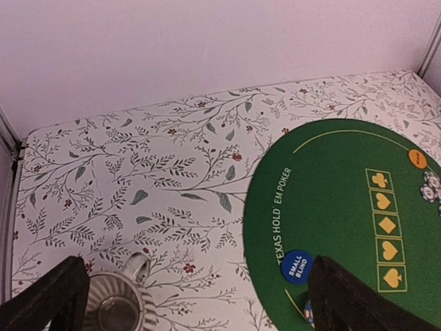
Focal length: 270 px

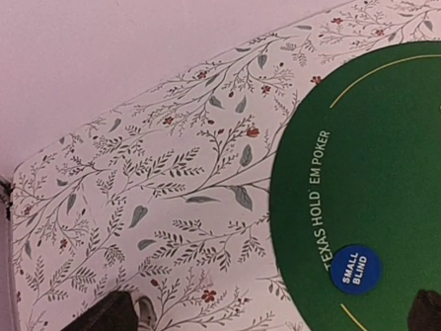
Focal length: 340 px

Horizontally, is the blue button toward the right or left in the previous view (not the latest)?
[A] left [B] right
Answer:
B
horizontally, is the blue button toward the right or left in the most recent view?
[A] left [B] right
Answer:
B
